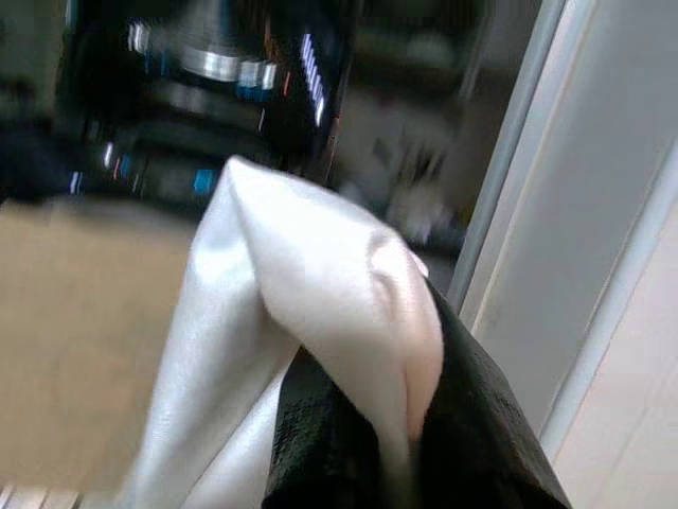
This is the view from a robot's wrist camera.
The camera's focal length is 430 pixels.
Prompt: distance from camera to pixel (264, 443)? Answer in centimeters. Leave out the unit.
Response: 8

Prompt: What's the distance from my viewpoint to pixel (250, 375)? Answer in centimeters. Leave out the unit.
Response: 8

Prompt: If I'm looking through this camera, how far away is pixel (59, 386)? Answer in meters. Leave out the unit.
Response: 0.38

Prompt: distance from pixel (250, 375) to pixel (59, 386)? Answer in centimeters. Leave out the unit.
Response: 39

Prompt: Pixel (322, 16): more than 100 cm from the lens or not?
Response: no

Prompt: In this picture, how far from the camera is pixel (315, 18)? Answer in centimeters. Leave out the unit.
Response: 80

